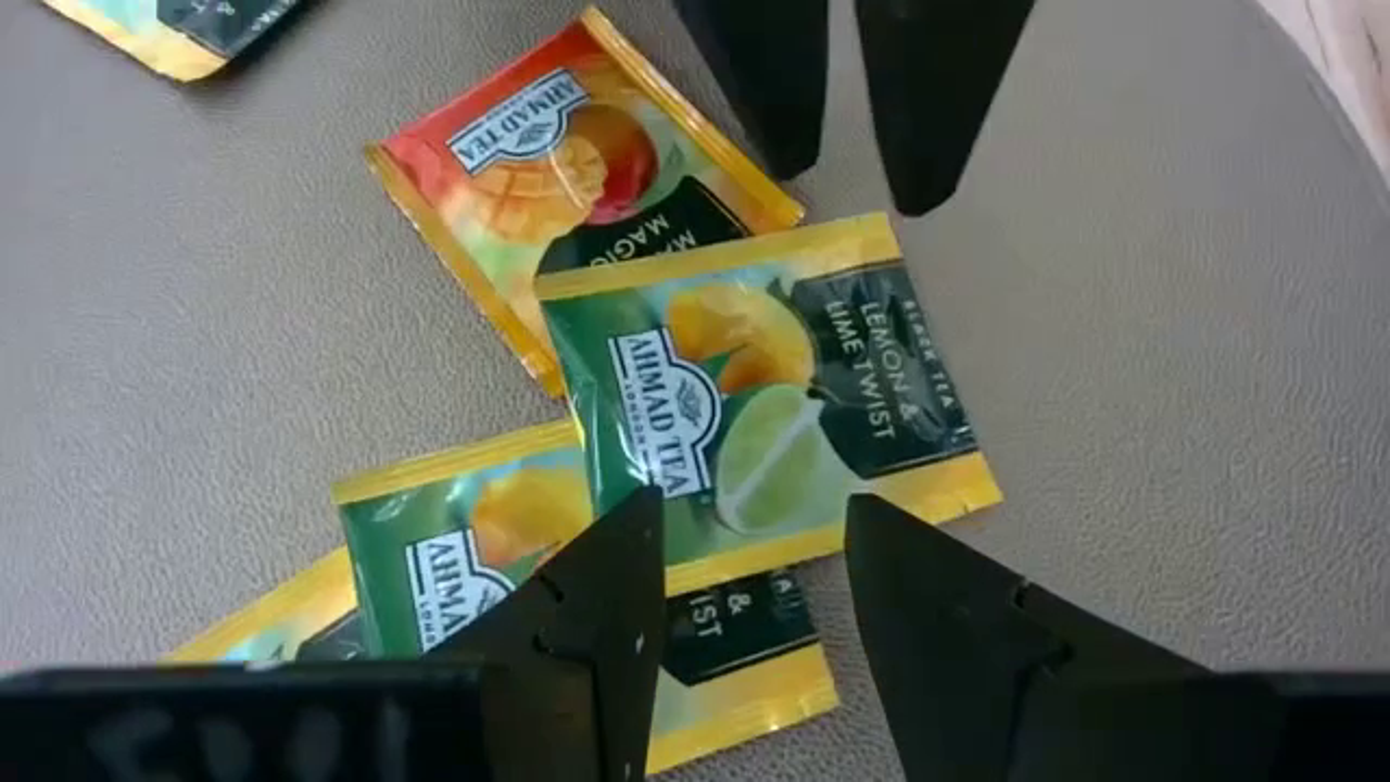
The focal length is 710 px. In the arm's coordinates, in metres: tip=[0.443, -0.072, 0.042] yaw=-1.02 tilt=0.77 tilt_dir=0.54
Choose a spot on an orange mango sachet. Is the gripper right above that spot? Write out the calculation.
Orange mango sachet: pixel (576, 183)
Going straight down, the gripper lands at: (759, 538)
Offset right in the picture ~ -0.036 m
Offset up in the picture ~ 0.074 m
Picture right, in the arm's axes = (cos(yaw), sin(yaw)) = (cos(-1.02), sin(-1.02)) = (0.523, -0.852)
Picture up, in the arm's axes = (-sin(yaw), cos(yaw)) = (0.852, 0.523)
Move = offset right * picture right + offset up * picture up = -0.036 * (0.523, -0.852) + 0.074 * (0.852, 0.523) = (0.044, 0.069) m
New position = tip + move = (0.443, -0.072) + (0.044, 0.069) = (0.487, -0.003) m
Length of the move = sqrt(0.044**2 + 0.069**2) = 0.082 m
Lined up (within 0.02 m)? 0.082 >= 0.02, so no
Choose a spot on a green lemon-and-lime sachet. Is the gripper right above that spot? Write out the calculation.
Green lemon-and-lime sachet: pixel (750, 379)
Going straight down, the gripper lands at: (759, 538)
Offset right in the picture ~ -0.001 m
Offset up in the picture ~ 0.029 m
Picture right, in the arm's axes = (cos(yaw), sin(yaw)) = (cos(-1.02), sin(-1.02)) = (0.523, -0.852)
Picture up, in the arm's axes = (-sin(yaw), cos(yaw)) = (0.852, 0.523)
Move = offset right * picture right + offset up * picture up = -0.001 * (0.523, -0.852) + 0.029 * (0.852, 0.523) = (0.024, 0.016) m
New position = tip + move = (0.443, -0.072) + (0.024, 0.016) = (0.467, -0.056) m
Length of the move = sqrt(0.024**2 + 0.016**2) = 0.029 m
Lined up (within 0.02 m)? 0.029 >= 0.02, so no
